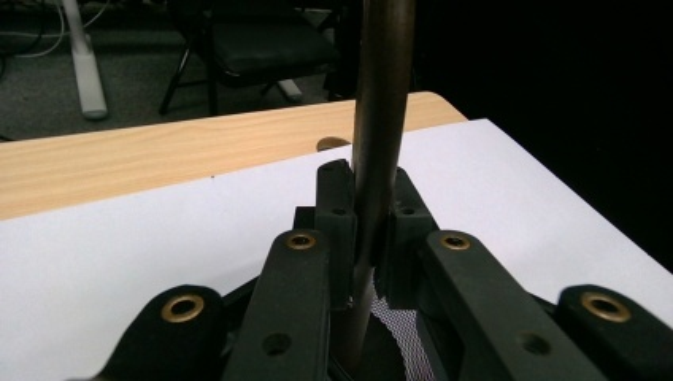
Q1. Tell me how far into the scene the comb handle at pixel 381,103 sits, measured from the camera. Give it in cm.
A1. 7.6

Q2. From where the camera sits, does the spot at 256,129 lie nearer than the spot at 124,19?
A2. Yes.

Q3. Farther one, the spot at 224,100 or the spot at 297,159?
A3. spot at 224,100

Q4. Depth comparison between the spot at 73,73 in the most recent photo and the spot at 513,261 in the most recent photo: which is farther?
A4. spot at 73,73 in the most recent photo

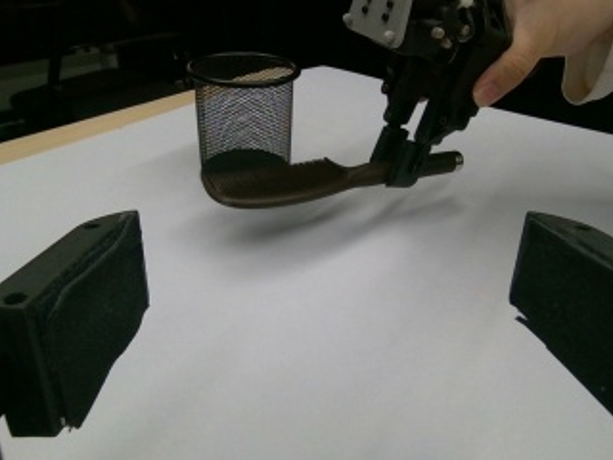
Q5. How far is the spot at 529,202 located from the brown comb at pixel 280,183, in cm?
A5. 23.9

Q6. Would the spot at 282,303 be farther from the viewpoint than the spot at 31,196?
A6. No.

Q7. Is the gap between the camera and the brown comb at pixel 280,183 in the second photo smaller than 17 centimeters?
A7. No.

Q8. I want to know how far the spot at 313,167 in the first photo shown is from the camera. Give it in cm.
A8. 32.8

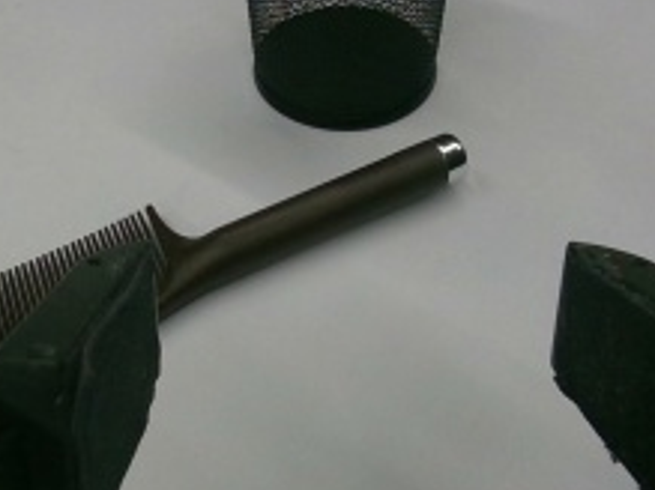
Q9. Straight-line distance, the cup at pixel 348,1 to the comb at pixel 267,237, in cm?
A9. 8.8

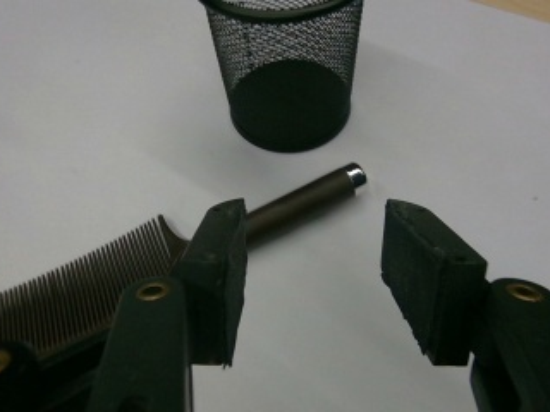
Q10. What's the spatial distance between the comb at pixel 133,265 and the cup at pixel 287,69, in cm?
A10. 13.3

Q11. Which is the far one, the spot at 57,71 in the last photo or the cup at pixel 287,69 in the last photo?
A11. spot at 57,71 in the last photo

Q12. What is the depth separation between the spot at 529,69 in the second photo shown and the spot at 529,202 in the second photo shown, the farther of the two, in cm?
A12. 11.9

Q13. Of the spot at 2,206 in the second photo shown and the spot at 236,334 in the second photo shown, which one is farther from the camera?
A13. spot at 2,206 in the second photo shown

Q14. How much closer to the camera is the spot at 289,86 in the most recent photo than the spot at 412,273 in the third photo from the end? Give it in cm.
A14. 9.8

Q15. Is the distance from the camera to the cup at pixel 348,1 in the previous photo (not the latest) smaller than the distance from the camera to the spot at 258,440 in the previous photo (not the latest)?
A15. No.

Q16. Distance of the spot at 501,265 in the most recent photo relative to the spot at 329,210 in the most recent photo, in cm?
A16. 9.6

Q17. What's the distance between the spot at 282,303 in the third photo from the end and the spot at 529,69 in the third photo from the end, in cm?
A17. 21.5

